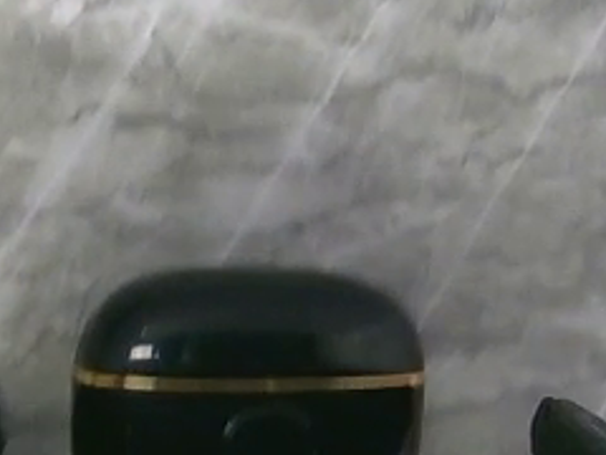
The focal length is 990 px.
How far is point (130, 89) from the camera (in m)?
0.15
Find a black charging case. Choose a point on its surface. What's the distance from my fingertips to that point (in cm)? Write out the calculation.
Where the fingertips would meet: pixel (260, 417), depth ≈ 14.9 cm
Black charging case: pixel (243, 395), depth ≈ 14.4 cm
Forward = object depth - fingertip depth = 14.4 - 14.9 = -0.5 cm
Right of the fingertips ≈ -0.2 cm
Down from the fingertips ≈ -0.4 cm
Straight-line distance = √(forward² + right² + down²) = √((-0.5)² + (-0.2)² + (-0.4)²) = 0.7 cm
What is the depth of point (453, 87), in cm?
16.4
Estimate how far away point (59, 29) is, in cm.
14.7
